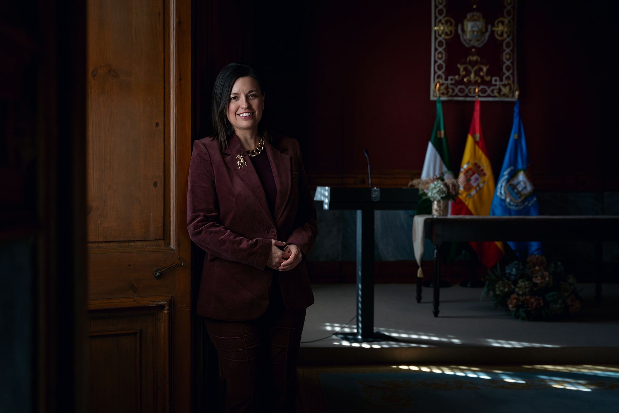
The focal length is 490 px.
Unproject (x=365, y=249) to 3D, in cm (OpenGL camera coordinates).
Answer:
(34, -26, -304)

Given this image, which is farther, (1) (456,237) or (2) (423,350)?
(1) (456,237)

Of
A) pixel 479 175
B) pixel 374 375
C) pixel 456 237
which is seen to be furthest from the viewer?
pixel 479 175

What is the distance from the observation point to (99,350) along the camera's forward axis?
1.68 m

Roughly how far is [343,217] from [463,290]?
1.40 m

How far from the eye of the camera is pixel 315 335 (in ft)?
10.7

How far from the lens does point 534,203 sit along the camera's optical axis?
16.6 ft

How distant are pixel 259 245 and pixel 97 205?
57 cm

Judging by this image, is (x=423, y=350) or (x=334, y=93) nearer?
(x=423, y=350)

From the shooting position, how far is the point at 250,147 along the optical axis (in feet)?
6.18

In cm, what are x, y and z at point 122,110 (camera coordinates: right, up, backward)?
(-65, 33, -171)

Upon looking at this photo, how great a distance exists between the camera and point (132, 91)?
1.72m

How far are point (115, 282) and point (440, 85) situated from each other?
4.43 meters

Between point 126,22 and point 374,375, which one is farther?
point 374,375

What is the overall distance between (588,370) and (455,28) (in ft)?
12.1

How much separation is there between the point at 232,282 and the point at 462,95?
4.28 m

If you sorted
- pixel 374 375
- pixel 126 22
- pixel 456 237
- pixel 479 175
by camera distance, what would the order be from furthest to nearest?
pixel 479 175, pixel 456 237, pixel 374 375, pixel 126 22

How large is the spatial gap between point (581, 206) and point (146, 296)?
5.05m

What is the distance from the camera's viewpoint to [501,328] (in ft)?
11.4

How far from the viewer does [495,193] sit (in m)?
5.14

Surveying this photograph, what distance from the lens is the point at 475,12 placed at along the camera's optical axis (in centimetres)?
519

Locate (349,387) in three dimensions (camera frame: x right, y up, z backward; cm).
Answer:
(22, -97, -264)

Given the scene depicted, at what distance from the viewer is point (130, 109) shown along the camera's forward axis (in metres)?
1.72
